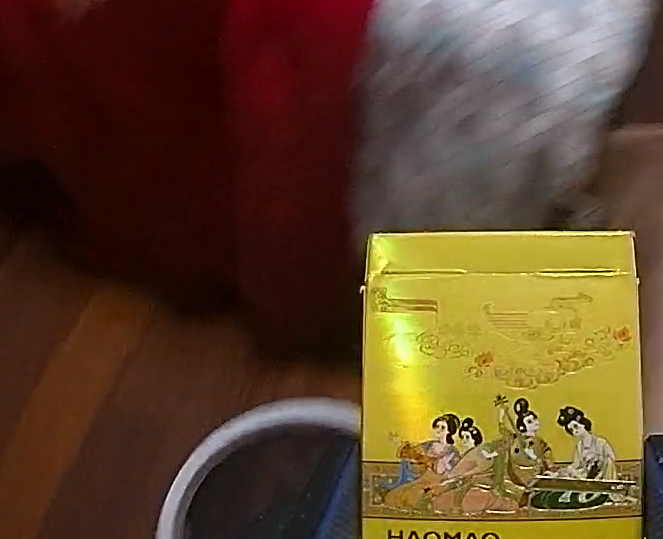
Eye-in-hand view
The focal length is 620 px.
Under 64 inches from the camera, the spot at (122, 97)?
yes

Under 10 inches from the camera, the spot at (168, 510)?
no

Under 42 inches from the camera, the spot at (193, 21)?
yes

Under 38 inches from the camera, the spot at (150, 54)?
yes

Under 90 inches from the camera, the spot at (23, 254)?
yes

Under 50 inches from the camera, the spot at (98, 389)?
yes

